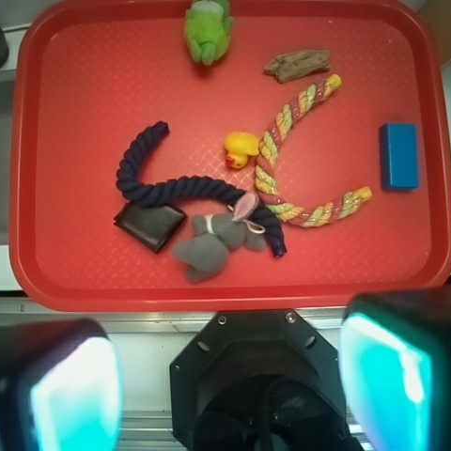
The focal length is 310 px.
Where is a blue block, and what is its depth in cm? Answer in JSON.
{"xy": [397, 155], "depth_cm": 28.8}
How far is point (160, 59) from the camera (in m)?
0.302
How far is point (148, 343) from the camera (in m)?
0.288
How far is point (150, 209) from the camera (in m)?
0.269
